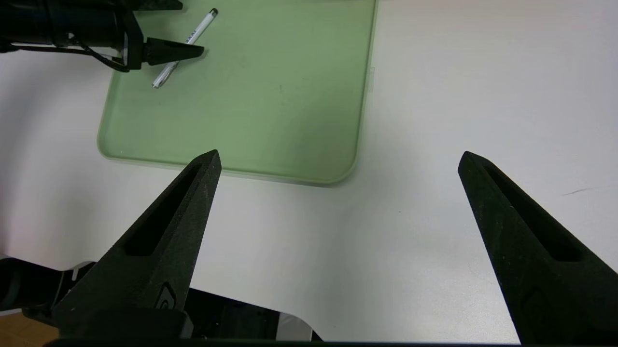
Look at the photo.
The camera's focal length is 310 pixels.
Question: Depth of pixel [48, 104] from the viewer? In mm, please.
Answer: 515 mm.

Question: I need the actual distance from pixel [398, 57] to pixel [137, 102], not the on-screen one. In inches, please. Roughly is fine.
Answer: 14 in.

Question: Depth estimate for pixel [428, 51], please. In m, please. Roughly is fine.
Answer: 0.34 m.

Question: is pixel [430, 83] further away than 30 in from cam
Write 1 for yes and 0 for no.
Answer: 0

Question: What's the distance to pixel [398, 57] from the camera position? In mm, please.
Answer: 348 mm.

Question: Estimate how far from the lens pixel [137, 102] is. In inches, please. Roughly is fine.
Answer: 18 in.

